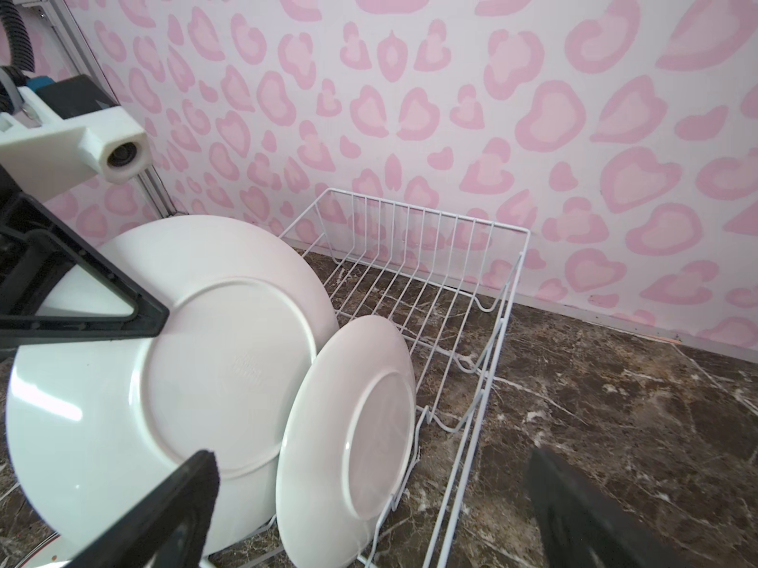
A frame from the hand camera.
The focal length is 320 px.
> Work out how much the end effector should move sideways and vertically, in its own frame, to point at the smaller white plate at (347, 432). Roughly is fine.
It's 2 centimetres to the left and 10 centimetres down in the gripper's frame.
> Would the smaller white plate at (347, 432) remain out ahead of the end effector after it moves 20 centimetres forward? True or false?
False
